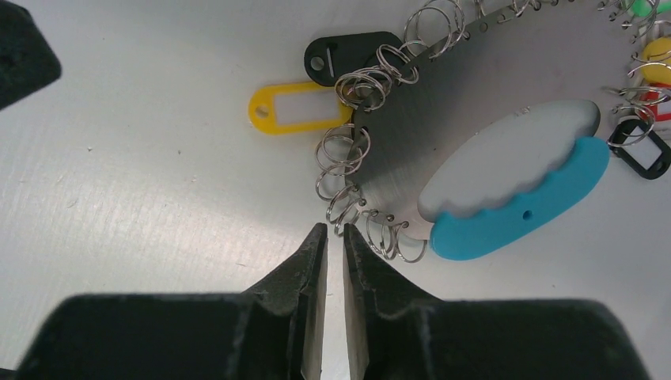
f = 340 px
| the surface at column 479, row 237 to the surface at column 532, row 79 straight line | 9.0 centimeters |
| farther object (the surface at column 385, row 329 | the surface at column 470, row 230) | The surface at column 470, row 230 |
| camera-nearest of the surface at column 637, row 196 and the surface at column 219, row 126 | The surface at column 219, row 126 |
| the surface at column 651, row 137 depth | 20.4 centimeters |
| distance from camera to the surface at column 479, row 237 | 19.5 centimeters |
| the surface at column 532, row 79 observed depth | 18.0 centimeters |
